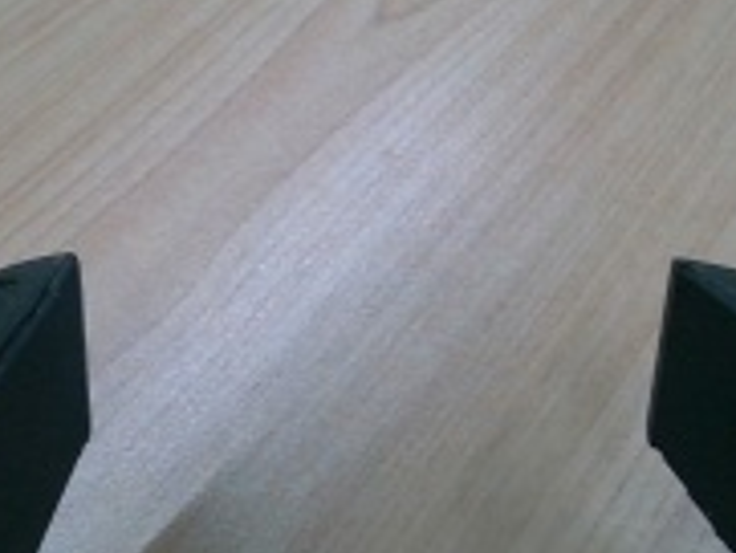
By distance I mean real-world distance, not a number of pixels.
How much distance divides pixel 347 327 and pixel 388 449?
2.0 centimetres

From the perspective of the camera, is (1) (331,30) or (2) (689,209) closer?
(2) (689,209)

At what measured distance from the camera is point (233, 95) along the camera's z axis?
0.521 feet

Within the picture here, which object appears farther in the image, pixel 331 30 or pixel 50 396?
pixel 331 30

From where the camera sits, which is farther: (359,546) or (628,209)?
(628,209)

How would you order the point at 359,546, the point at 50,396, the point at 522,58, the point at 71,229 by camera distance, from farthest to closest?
the point at 522,58 → the point at 71,229 → the point at 359,546 → the point at 50,396

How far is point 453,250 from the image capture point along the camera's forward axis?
141mm

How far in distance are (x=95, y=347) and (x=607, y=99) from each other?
0.321ft

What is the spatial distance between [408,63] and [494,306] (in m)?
0.054

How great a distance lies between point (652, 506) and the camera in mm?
120

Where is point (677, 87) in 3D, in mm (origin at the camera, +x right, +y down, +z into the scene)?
(54, -34, 162)

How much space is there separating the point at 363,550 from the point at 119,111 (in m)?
0.089

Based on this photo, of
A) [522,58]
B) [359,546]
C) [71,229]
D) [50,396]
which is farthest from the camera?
[522,58]

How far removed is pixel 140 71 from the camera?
6.37 inches

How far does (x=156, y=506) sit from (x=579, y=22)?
0.118 metres

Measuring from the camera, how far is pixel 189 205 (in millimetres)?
145

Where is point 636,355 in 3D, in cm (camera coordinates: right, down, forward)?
(3.8, 1.1, 13.2)

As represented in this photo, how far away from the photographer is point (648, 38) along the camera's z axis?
16.9 centimetres

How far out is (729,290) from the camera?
0.294 feet

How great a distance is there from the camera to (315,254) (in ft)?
0.460

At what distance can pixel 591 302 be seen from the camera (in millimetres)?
137

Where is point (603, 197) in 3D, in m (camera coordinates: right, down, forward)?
(0.038, -0.013, 0.148)

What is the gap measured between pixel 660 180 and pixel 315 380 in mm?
67
